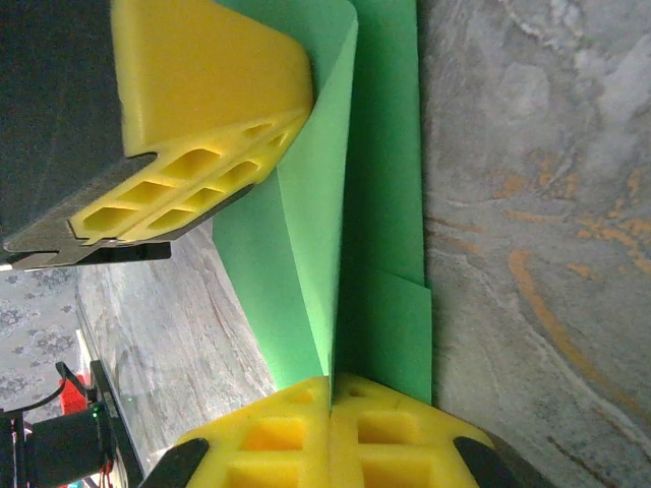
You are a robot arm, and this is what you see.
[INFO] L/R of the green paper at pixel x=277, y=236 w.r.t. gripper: Left
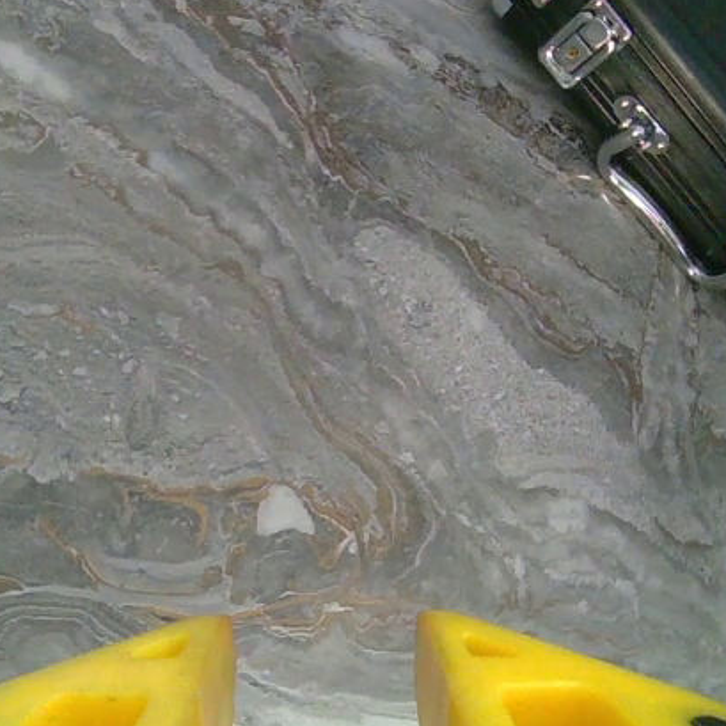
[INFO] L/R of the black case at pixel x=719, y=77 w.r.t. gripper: Right
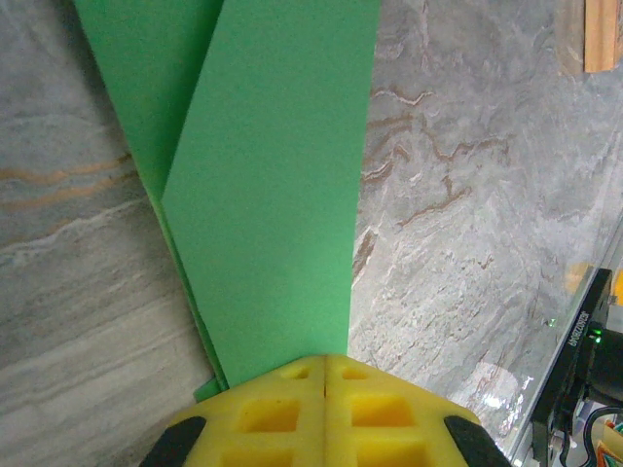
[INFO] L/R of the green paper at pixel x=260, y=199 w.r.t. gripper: Left
